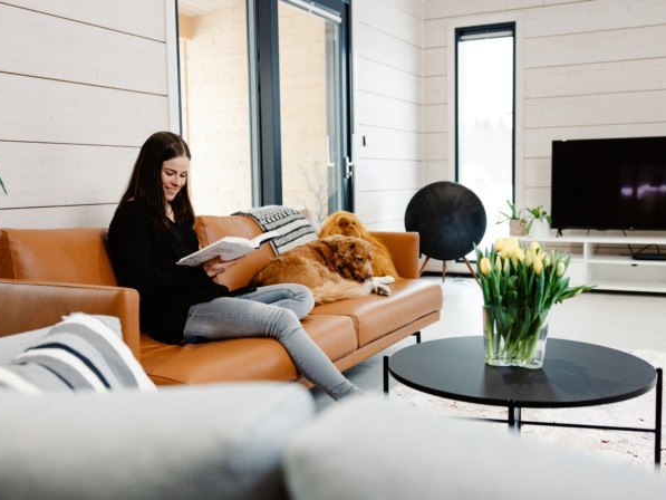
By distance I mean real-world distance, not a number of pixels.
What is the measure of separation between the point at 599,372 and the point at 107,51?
2.35m

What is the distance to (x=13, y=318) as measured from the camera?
1.99 metres

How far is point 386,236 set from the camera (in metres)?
3.98

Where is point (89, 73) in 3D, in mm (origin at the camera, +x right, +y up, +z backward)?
(-1017, 740, -2991)

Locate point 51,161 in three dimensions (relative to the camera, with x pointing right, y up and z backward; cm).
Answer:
(-111, 35, -283)

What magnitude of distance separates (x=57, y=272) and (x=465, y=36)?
17.0 ft

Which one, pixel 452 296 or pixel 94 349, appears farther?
pixel 452 296

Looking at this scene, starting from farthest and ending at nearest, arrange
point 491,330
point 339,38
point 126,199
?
point 339,38 > point 126,199 > point 491,330

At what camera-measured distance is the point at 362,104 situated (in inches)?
221

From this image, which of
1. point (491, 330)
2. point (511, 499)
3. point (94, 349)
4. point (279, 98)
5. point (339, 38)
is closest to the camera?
point (511, 499)

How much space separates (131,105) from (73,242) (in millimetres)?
988

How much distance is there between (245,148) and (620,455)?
9.63ft

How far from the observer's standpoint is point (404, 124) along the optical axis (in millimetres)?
6399

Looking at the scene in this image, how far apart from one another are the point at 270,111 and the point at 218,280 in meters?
1.71

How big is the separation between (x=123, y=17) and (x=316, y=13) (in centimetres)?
209

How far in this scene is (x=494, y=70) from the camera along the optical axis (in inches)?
255

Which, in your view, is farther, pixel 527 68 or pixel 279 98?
pixel 527 68

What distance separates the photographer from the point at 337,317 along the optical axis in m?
2.90

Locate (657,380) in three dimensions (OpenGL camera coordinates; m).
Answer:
(0.95, -0.38, -2.07)

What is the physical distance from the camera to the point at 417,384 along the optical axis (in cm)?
200

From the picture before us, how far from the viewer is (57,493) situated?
0.50m

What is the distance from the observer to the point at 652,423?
2.61m

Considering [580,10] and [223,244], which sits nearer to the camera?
[223,244]
